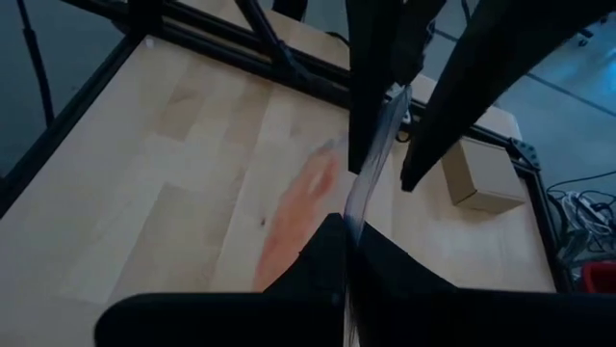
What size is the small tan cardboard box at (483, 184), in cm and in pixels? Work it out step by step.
Real size ≈ 12.9 cm
Opposite edges: (468, 138), (493, 212)
Size in pixels = √((493 - 468)² + (212 - 138)²) = 78 px
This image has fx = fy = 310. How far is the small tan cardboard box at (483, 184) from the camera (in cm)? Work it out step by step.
Distance = focal length · real size / size in pixels = 310 · 12.9 / 78 = 51.3 cm
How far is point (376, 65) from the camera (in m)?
0.09
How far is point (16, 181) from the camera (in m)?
0.31
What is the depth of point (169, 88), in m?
0.43
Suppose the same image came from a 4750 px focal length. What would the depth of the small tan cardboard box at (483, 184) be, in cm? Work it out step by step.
Distance = focal length · real size / size in pixels = 4750 · 12.9 / 78 = 785.6 cm
